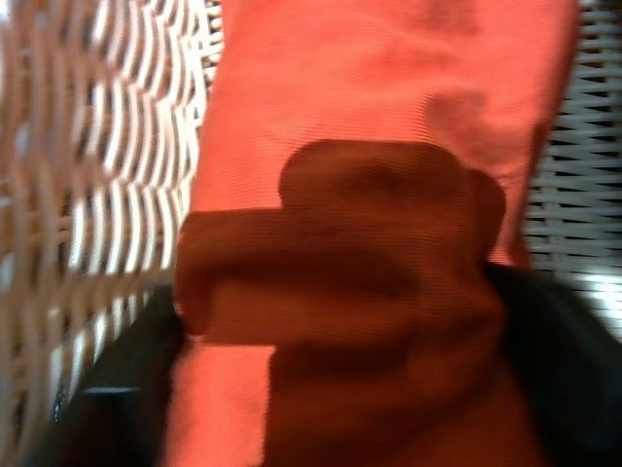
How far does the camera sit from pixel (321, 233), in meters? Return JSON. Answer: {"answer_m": 0.078}
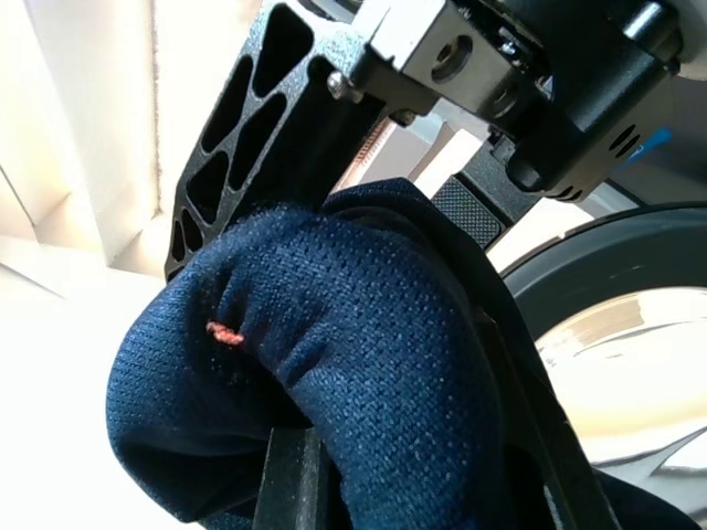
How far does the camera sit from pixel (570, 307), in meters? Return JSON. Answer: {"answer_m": 0.353}
